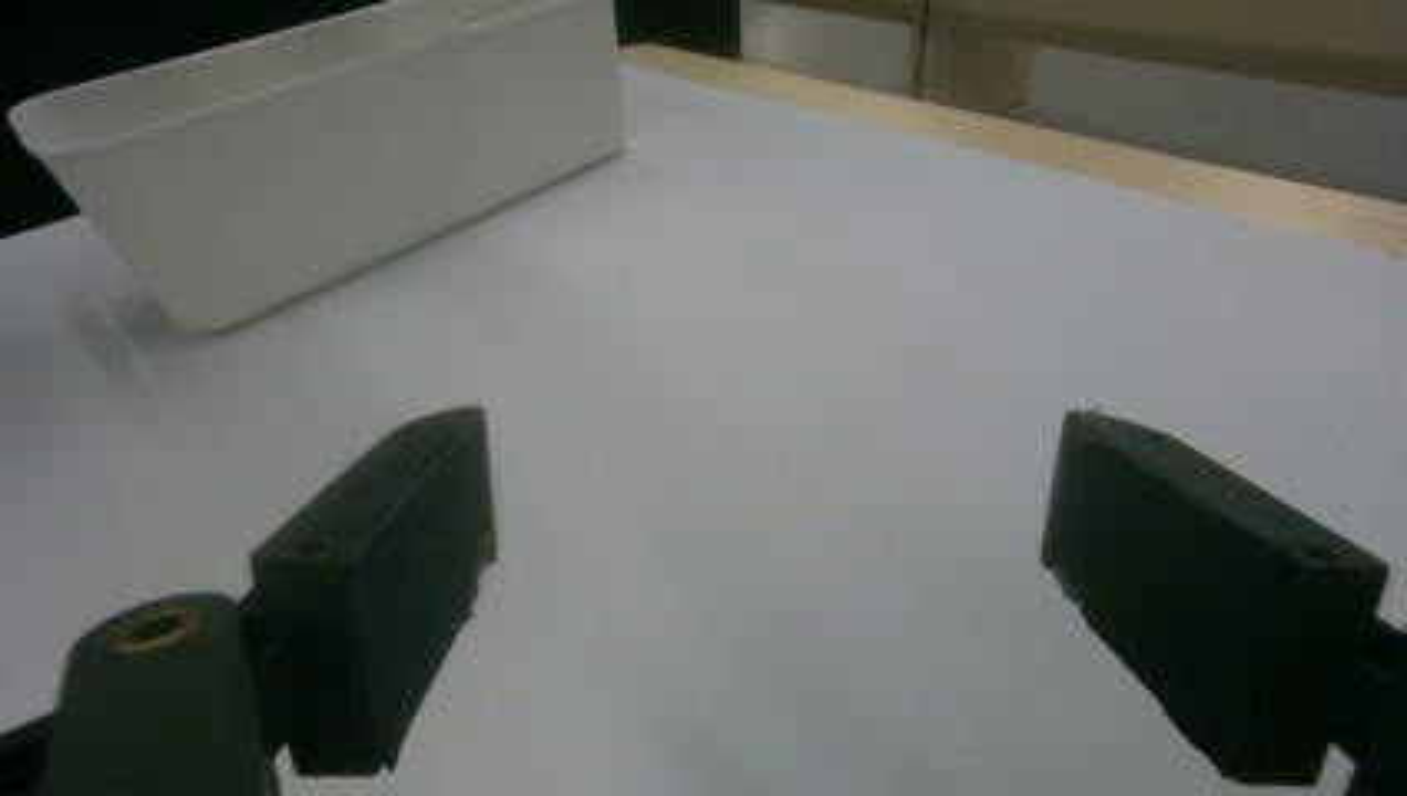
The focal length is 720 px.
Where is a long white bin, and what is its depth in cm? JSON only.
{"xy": [270, 157], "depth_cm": 31.4}
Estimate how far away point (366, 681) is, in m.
0.065
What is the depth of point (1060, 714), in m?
0.178
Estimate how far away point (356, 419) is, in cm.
28.5
